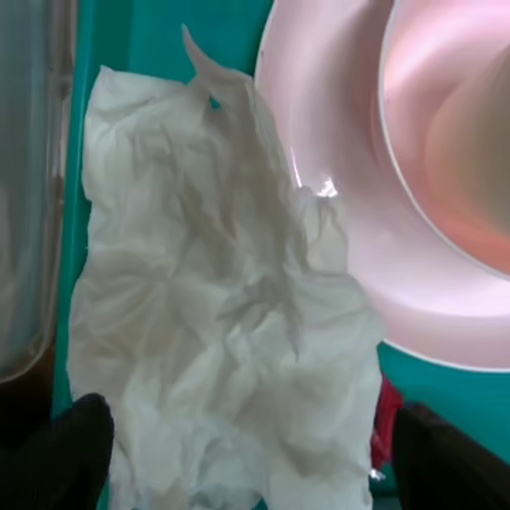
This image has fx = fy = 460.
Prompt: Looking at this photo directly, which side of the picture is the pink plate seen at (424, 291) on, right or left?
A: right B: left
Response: A: right

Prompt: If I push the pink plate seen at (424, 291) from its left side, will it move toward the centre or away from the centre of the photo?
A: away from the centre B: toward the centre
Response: A: away from the centre

